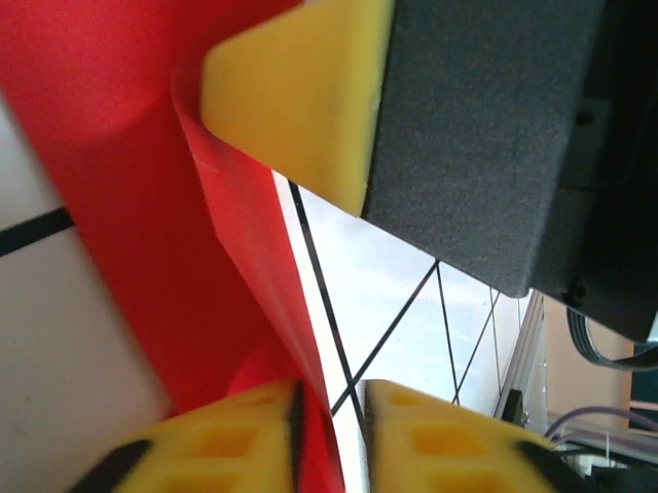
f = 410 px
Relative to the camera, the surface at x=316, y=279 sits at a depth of 0.14 m.
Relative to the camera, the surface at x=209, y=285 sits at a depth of 0.10 m.
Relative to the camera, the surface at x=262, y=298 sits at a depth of 0.11 m.
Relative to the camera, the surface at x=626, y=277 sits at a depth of 0.07 m.
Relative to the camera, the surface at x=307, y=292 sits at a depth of 0.13 m.
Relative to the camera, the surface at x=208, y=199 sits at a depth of 0.10 m.
